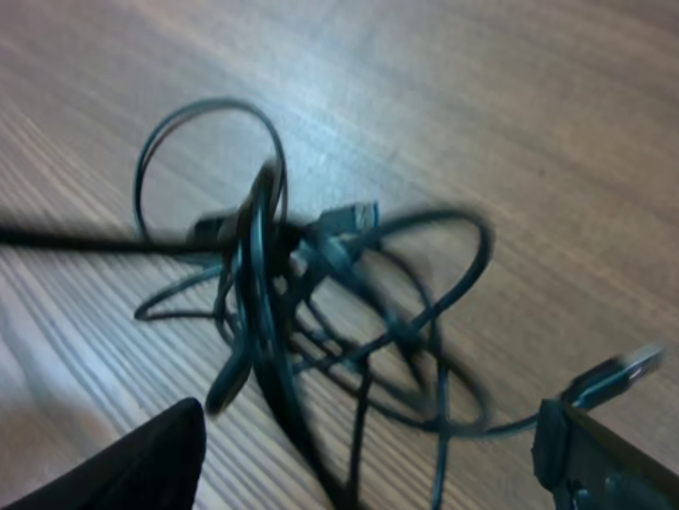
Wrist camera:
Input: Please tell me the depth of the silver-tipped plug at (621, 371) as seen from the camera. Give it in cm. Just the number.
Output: 22.1
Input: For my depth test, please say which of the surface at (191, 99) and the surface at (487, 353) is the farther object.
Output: surface at (191, 99)
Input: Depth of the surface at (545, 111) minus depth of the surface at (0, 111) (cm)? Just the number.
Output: -14.5
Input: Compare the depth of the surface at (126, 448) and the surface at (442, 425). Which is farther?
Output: surface at (442, 425)
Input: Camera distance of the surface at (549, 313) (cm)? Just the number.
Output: 23.8
